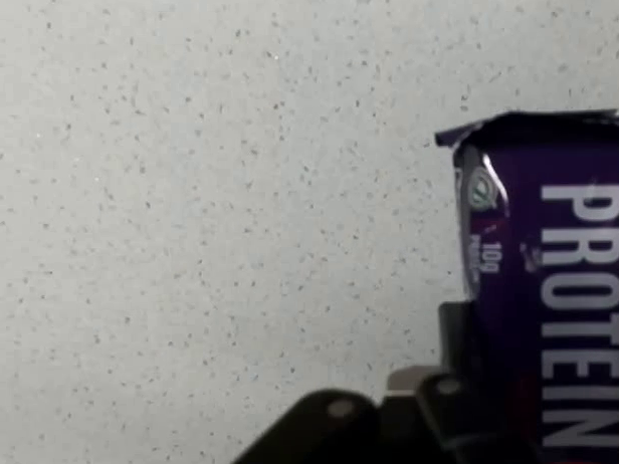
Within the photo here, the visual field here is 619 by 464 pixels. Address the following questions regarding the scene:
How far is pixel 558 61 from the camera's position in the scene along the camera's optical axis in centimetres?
31.4

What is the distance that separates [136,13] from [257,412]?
0.201 meters

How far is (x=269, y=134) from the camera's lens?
35.3 centimetres

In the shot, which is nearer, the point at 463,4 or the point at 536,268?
the point at 536,268

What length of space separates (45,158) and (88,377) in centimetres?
11.3

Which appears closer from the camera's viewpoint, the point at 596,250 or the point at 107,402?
the point at 596,250

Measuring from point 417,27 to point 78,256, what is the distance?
20.2 centimetres

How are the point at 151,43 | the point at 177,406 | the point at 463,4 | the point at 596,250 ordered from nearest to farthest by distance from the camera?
1. the point at 596,250
2. the point at 463,4
3. the point at 151,43
4. the point at 177,406

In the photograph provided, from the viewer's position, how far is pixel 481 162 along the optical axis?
143mm

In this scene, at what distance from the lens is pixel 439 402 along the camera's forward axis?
0.118 metres

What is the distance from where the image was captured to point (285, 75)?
1.137ft

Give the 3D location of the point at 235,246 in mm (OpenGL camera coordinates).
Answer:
(-35, -7, -367)

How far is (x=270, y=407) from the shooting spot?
1.234 feet

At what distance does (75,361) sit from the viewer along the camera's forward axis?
39.9 cm

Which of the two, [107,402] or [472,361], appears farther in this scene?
[107,402]

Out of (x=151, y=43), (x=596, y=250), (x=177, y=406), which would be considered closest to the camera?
(x=596, y=250)

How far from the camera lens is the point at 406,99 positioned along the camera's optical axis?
1.096 feet

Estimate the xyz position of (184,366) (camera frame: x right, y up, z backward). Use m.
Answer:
(-0.063, -0.069, -0.384)

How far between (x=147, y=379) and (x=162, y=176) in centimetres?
10.6

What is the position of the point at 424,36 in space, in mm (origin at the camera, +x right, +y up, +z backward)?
(52, 87, -327)

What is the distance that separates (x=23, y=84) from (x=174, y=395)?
0.169 meters

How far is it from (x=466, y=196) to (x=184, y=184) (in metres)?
0.239

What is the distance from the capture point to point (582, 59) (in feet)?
1.021
